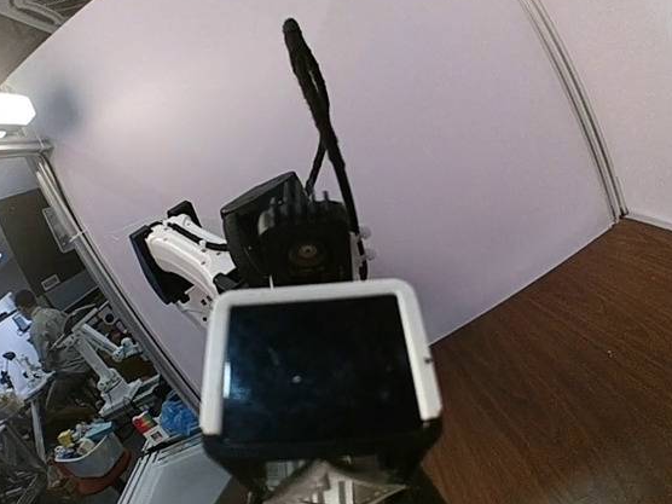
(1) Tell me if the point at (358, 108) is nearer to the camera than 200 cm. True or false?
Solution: true
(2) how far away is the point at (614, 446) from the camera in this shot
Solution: 34.8 cm
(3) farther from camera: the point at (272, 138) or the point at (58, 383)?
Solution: the point at (58, 383)
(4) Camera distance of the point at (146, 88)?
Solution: 66.6 cm
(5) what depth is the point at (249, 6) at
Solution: 64.6 cm
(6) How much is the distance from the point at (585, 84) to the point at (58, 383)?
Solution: 393.2 cm
